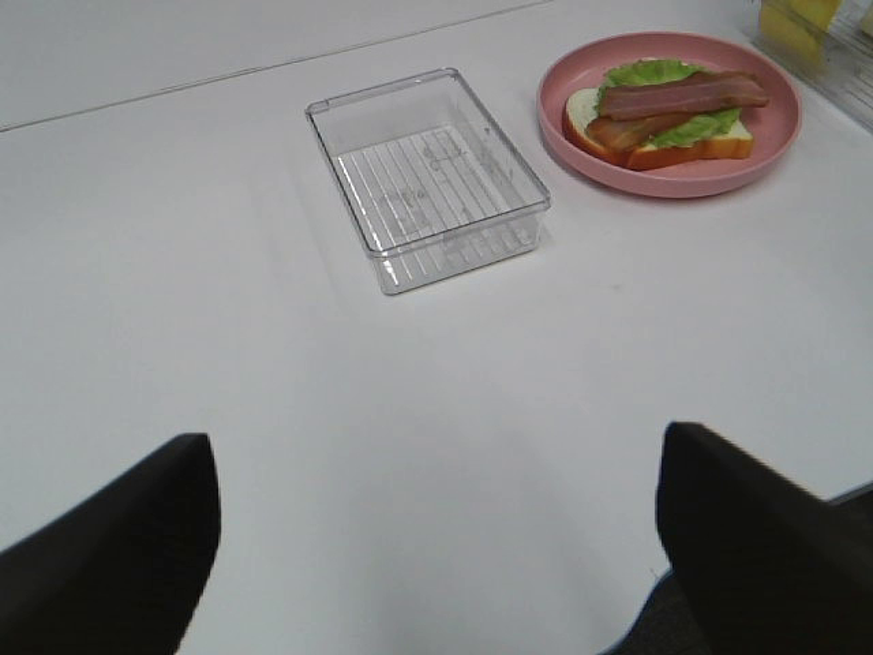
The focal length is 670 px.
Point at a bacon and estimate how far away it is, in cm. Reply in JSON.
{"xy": [704, 92], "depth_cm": 54.8}
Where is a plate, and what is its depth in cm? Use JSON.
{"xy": [774, 123], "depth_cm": 55.2}
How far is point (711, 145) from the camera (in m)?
0.530
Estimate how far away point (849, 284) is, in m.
0.458
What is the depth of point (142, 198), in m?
0.564
